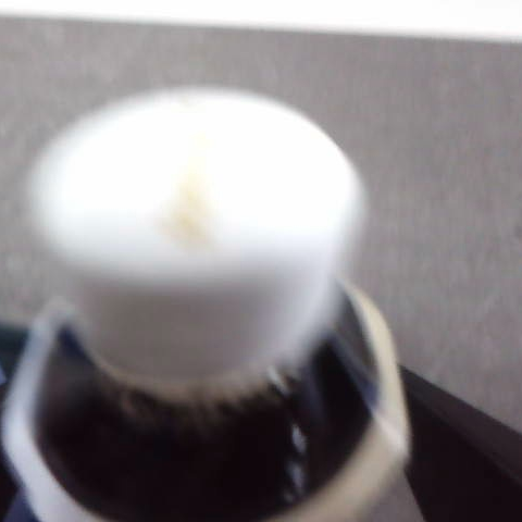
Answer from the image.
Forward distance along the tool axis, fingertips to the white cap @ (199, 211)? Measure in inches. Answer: 2.9 in or so.
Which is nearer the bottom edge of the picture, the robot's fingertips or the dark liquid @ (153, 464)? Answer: The dark liquid @ (153, 464) is nearer the bottom of the picture than the robot's fingertips.
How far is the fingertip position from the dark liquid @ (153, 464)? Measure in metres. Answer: Looks like 0.055 m.
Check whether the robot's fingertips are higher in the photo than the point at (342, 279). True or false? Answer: False.
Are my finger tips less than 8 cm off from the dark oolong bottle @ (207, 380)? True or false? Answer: true
